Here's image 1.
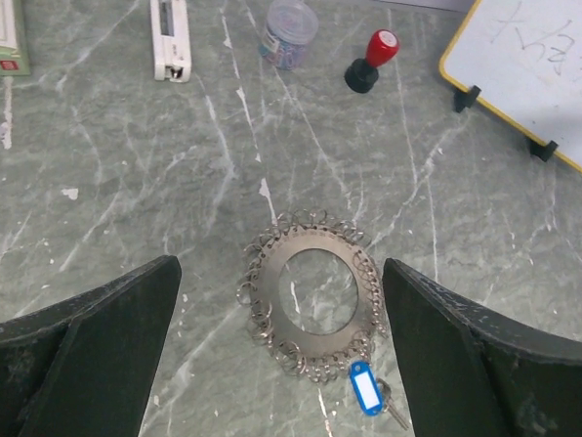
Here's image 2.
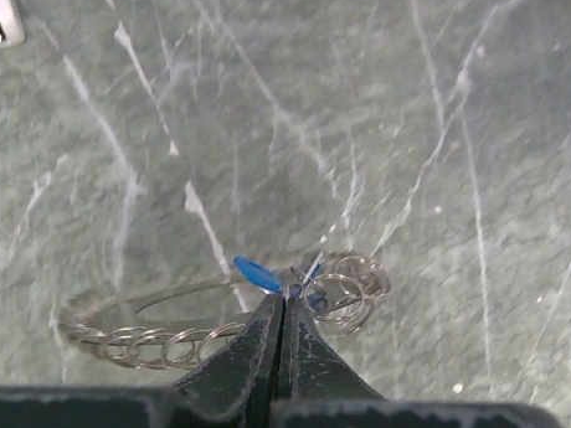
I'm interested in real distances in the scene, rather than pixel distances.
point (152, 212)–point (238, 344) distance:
233mm
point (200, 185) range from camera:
328mm
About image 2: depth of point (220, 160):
335mm
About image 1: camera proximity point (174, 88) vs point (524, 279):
Point (174, 88)
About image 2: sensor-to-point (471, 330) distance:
347mm
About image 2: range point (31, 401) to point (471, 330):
356mm
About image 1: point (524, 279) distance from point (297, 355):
324mm
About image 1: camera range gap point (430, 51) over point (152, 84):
188mm
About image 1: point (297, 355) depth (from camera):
349mm
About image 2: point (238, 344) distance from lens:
100mm
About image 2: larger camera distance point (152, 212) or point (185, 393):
Point (152, 212)
